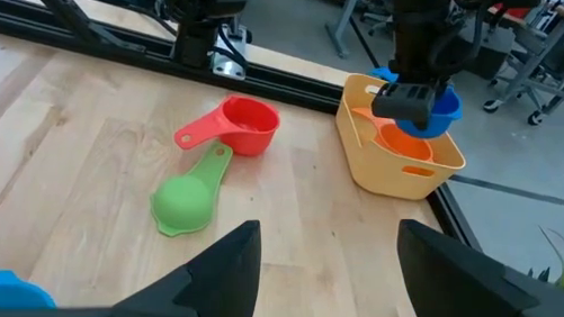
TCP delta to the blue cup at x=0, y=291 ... left by 7.8 in / down by 3.8 in / forward by 3.6 in
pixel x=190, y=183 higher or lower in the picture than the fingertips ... higher
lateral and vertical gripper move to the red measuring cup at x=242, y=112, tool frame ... left by 3.0 in / down by 1.5 in
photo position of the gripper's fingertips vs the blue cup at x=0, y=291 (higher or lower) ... higher
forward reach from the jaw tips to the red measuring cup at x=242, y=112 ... 14.7 in
